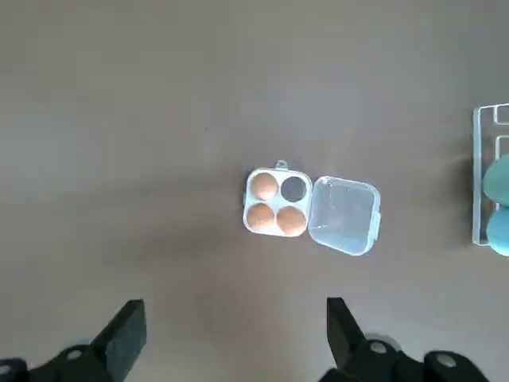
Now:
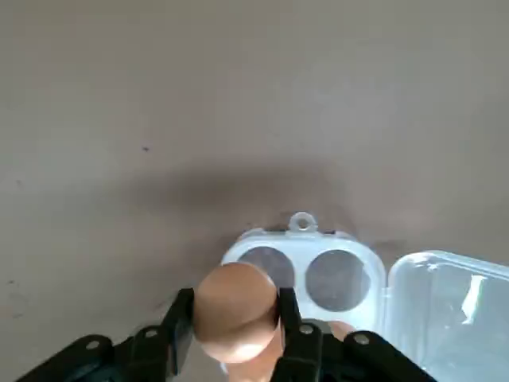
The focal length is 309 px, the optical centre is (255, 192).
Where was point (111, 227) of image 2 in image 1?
[193, 167]
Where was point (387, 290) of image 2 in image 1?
[314, 193]
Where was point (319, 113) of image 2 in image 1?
[289, 119]
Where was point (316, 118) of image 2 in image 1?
[288, 121]
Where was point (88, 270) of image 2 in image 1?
[181, 187]
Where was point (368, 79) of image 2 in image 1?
[310, 105]
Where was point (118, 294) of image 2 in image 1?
[195, 199]
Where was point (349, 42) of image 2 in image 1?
[303, 89]
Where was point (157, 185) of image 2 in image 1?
[216, 148]
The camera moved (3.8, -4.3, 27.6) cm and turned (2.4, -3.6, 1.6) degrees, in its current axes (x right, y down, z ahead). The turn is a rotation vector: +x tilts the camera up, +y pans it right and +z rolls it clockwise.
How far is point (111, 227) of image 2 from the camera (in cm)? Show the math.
Match in image 1: (193, 167)
Lens distortion: small
Without the rotation = (193, 167) rotated by (-2.4, 3.6, -1.6) degrees = (213, 182)
Disparity in x = 213 - 111 = 102 px
Pixels from centre = 213 - 255 = -42 px
Depth = (focal length * move right - pixels from centre * move ahead) / disparity = (309 * 3.8 - (-42) * 27.6) / 102 = (1174.2 - (-1159.2)) / 102 = 2333.4 / 102 = 22.9 cm
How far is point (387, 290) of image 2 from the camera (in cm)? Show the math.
Match in image 1: (314, 193)
Lens distortion: small
Without the rotation = (314, 193) rotated by (-2.4, 3.6, -1.6) degrees = (335, 204)
Disparity in y = 204 - 290 = -86 px
Pixels from centre = 204 - 192 = 12 px
Depth = (focal length * move down - pixels from centre * move ahead) / disparity = (309 * (-4.3) - 12 * 27.6) / (-86) = (-1328.7 - 331.2) / (-86) = -1659.9 / (-86) = 19.3 cm
